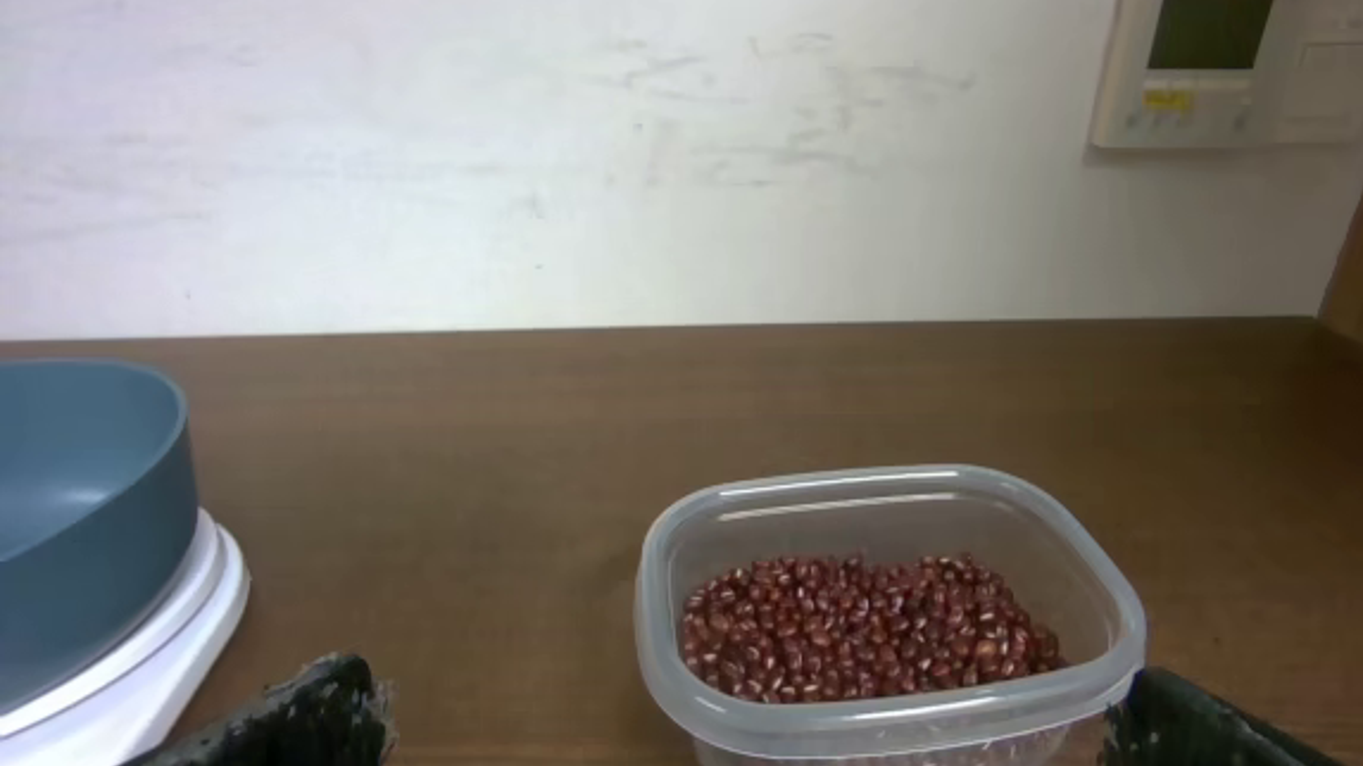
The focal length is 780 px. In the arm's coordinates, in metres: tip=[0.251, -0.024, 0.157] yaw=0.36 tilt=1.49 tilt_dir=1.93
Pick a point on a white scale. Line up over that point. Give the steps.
White scale: at (103, 717)
Going straight down, the gripper lands: below the picture
Error right in the picture ≈ -0.225 m
Error up in the picture ≈ 0.111 m
Picture right, in the arm's axes = (cos(yaw), sin(yaw)) = (cos(0.36), sin(0.36)) = (0.936, 0.352)
Picture up, in the arm's axes = (-sin(yaw), cos(yaw)) = (-0.352, 0.936)
Move = error right · picture right + error up · picture up = -0.225 · (0.936, 0.352) + 0.111 · (-0.352, 0.936) = (-0.250, 0.025) m
New position = tip + move = (0.251, -0.024) + (-0.250, 0.025) = (0.001, 0.001) m
Distance to move = √((-0.250)² + 0.025²) = 0.251 m
Lined up to begin with (within 0.02 m)? 0.251 ≥ 0.02, so no
